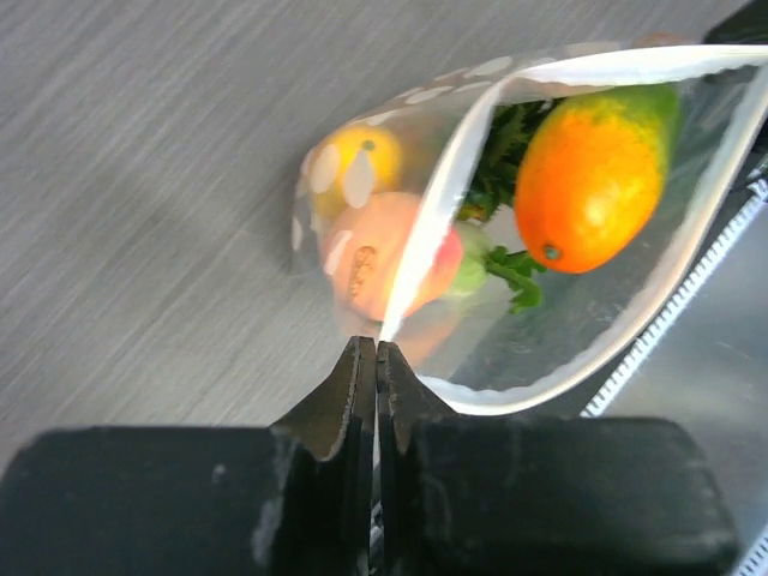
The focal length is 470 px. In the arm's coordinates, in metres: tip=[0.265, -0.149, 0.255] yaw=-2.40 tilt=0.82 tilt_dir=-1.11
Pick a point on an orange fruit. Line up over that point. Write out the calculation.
Orange fruit: at (595, 161)
Where the gripper would land: (291, 285)
Gap right in the picture ≈ 0.092 m
Gap up in the picture ≈ 0.065 m
Picture right, in the arm's axes = (cos(yaw), sin(yaw)) = (cos(-2.40), sin(-2.40)) = (-0.737, -0.675)
Picture up, in the arm's axes = (-sin(yaw), cos(yaw)) = (0.675, -0.737)
Move = gap right * picture right + gap up * picture up = 0.092 * (-0.737, -0.675) + 0.065 * (0.675, -0.737) = (-0.024, -0.110) m
New position = tip + move = (0.265, -0.149) + (-0.024, -0.110) = (0.241, -0.259) m
Length of the move = sqrt((-0.024)^2 + (-0.110)^2) = 0.113 m
Lined up before moving (within 0.02 m)? 0.113 >= 0.02, so no
